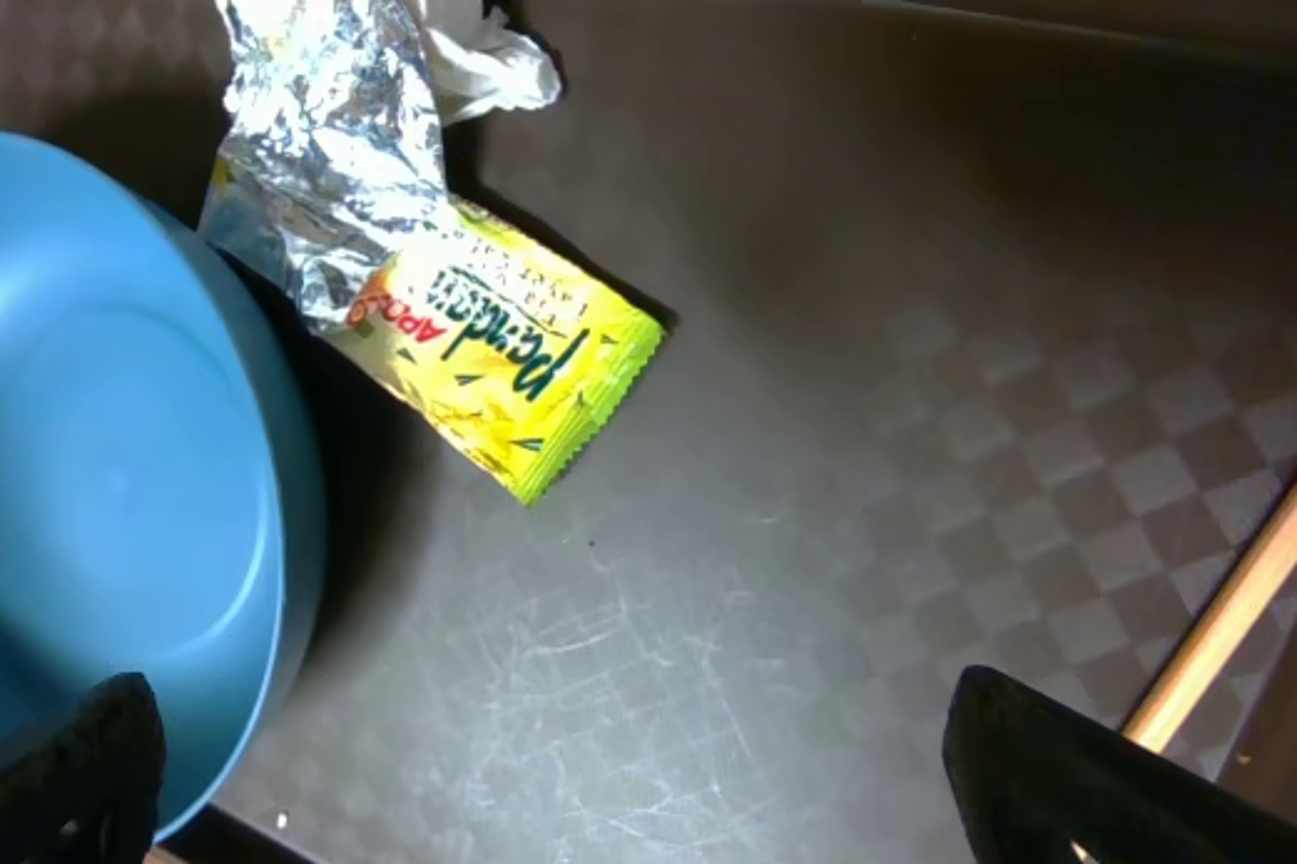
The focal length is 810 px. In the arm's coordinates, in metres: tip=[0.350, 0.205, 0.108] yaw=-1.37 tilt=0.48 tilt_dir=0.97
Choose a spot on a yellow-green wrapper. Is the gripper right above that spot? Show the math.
Yellow-green wrapper: pixel (491, 337)
Going straight down, the gripper lands at: (694, 545)
Error right in the image ≈ -0.054 m
Error up in the image ≈ 0.052 m
Image right, in the arm's axes = (cos(yaw), sin(yaw)) = (cos(-1.37), sin(-1.37)) = (0.199, -0.980)
Image up, in the arm's axes = (-sin(yaw), cos(yaw)) = (0.980, 0.199)
Move = error right × image right + error up × image up = -0.054 × (0.199, -0.980) + 0.052 × (0.980, 0.199) = (0.040, 0.063) m
New position = tip + move = (0.350, 0.205) + (0.040, 0.063) = (0.390, 0.268) m
Distance to move = √(0.040² + 0.063²) = 0.075 m
Lined up (within 0.02 m)? 0.075 ≥ 0.02, so no
